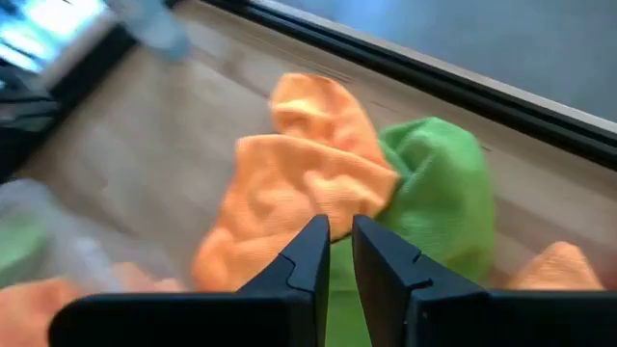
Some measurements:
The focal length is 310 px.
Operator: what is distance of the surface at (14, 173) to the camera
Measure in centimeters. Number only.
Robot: 48.2
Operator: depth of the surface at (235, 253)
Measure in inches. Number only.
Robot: 11.5
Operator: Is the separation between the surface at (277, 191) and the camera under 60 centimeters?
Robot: Yes
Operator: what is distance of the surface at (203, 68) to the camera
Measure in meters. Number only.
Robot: 0.456
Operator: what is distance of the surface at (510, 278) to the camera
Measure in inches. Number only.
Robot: 9.8
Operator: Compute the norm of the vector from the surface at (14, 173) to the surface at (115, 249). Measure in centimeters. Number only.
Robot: 27.1
